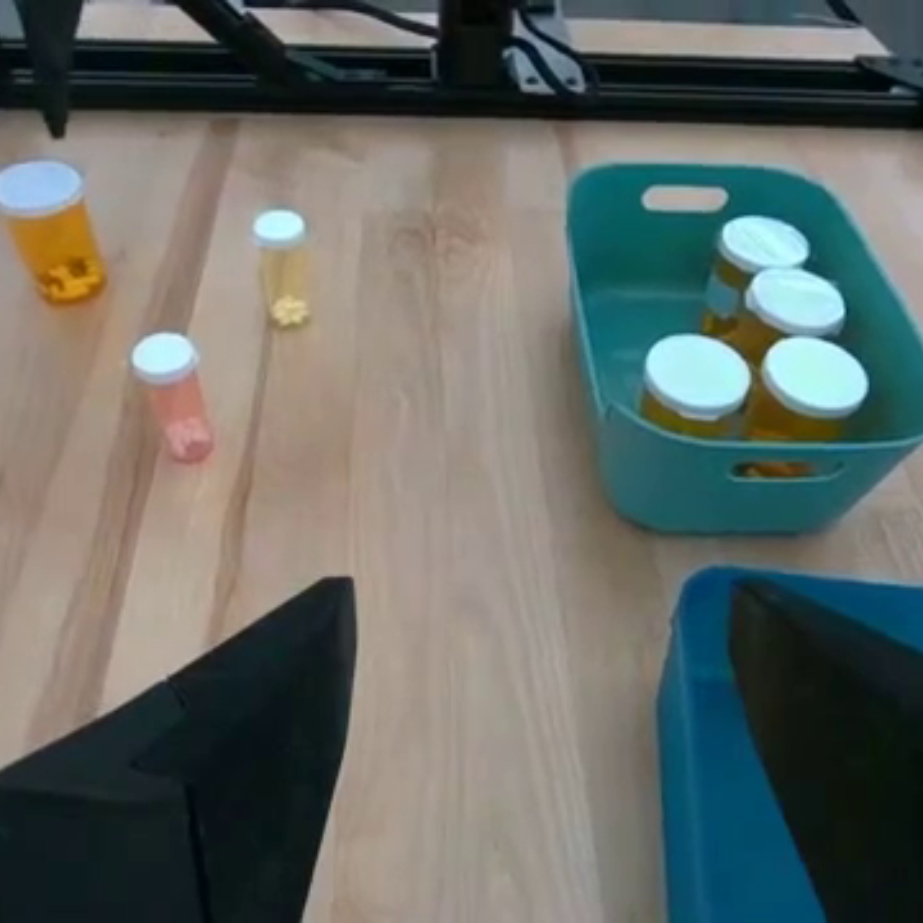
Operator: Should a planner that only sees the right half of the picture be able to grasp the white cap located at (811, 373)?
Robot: yes
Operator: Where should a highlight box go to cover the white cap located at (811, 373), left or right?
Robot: right
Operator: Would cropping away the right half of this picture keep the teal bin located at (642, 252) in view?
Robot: no
